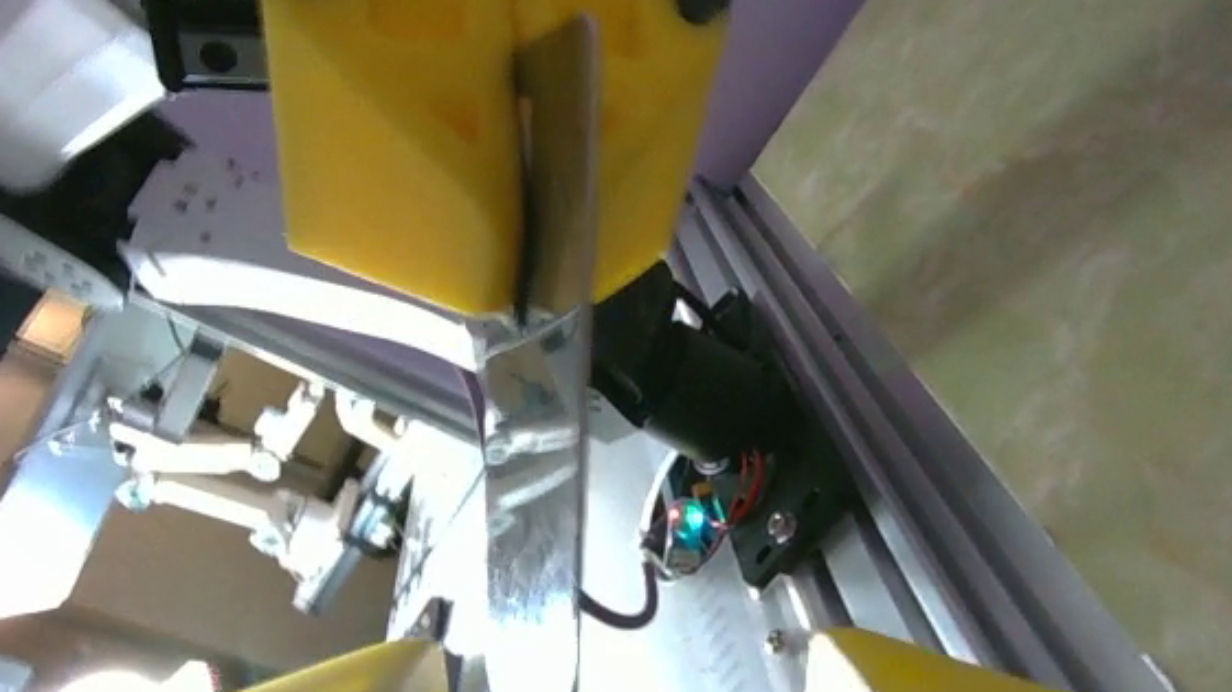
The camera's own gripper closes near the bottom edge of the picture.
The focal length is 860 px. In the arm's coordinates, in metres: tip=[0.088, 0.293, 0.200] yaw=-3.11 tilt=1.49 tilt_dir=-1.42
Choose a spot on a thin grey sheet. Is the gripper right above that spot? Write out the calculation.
Thin grey sheet: pixel (541, 537)
Spot straight below the gripper: (628, 675)
Error right in the picture ≈ 0.005 m (measured parallel to the ground, though from here the point appears left of the landing spot)
Error up in the picture ≈ 0.008 m
Picture right, in the arm's axes = (cos(yaw), sin(yaw)) = (cos(-3.11), sin(-3.11)) = (-1.000, -0.032)
Picture up, in the arm's axes = (-sin(yaw), cos(yaw)) = (0.032, -1.000)
Move = error right × picture right + error up × picture up = 0.005 × (-1.000, -0.032) + 0.008 × (0.032, -1.000) = (-0.005, -0.008) m
Goal = tip + move = (0.088, 0.293) + (-0.005, -0.008) = (0.083, 0.285) m
Distance to move = √((-0.005)² + (-0.008)²) = 0.009 m
Lined up (within 0.02 m)? 0.009 < 0.02, so yes
